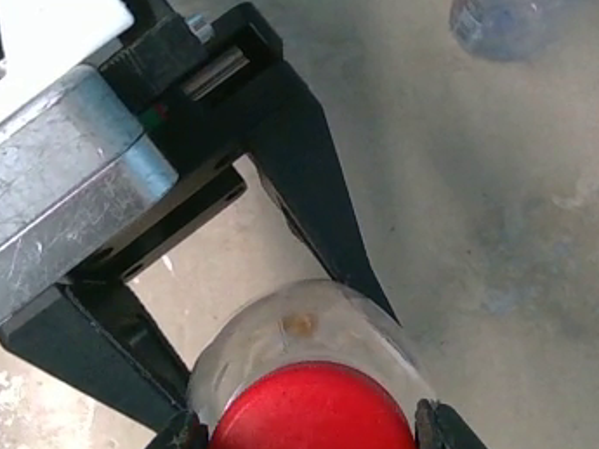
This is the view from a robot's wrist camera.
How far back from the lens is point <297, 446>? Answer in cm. It's 9 cm away.
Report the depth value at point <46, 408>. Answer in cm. Roughly 33 cm from the viewpoint.
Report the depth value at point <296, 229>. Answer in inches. Looks like 7 in.
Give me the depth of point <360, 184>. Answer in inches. 14 in from the camera.
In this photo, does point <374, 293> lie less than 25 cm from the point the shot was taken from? Yes
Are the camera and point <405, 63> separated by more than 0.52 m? No
